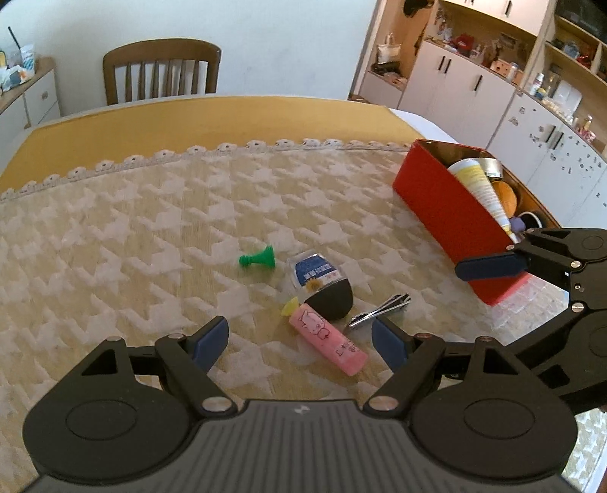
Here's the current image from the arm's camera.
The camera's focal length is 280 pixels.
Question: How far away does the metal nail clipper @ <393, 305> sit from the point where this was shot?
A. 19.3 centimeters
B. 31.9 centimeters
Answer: A

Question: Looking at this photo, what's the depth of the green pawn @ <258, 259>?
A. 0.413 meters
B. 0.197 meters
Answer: B

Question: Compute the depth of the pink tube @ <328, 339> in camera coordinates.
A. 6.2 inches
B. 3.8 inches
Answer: A

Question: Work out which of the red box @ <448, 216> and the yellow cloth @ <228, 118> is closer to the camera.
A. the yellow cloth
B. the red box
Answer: B

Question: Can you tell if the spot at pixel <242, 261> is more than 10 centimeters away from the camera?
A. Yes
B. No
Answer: A

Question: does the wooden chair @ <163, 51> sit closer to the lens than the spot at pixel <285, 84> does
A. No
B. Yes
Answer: B

